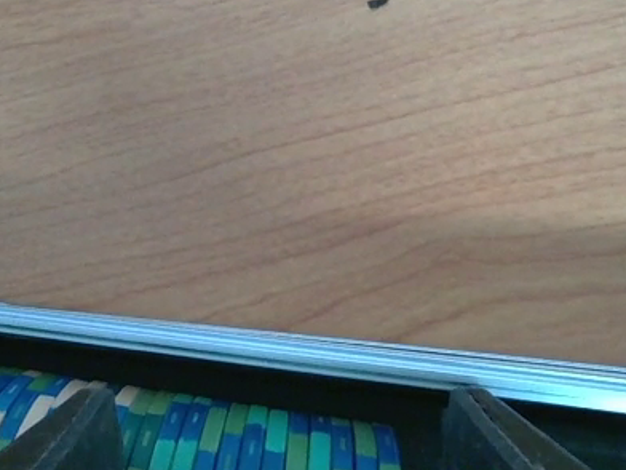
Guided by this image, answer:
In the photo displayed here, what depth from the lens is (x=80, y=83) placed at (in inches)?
5.88

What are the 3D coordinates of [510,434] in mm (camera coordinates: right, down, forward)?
(23, 24, 78)

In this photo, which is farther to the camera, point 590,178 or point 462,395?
point 590,178

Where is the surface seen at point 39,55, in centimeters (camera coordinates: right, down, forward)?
(-7.0, -4.6, 15.2)

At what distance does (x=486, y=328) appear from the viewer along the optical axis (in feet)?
0.42

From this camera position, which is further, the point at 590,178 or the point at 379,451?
the point at 590,178

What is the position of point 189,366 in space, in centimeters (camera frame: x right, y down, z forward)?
(-2.2, 2.3, 10.9)

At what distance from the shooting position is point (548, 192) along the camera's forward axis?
0.420ft

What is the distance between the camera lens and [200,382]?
0.11 meters

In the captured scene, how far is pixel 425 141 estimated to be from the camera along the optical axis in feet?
0.44

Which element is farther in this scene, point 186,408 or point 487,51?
point 487,51

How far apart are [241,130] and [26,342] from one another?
0.06 m

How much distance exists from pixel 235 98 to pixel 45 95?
0.05 meters

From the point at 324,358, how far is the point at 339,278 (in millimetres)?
36

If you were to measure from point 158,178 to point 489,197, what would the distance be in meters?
0.07

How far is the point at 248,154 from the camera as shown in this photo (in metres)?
0.14

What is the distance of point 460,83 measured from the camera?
0.13m

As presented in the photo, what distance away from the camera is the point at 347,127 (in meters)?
0.14

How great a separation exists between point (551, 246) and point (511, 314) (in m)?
0.01

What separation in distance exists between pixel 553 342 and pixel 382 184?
46mm

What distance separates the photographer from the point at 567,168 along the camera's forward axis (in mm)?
128
